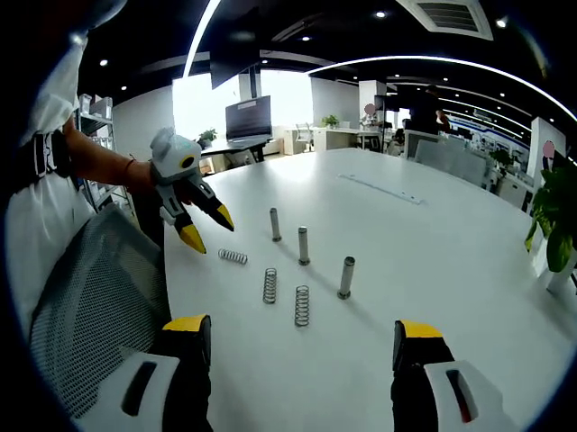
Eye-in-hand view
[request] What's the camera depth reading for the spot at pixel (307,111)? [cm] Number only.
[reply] 457.5
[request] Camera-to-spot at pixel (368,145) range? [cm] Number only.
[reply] 384.5
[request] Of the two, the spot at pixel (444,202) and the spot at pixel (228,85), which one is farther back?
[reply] spot at pixel (228,85)
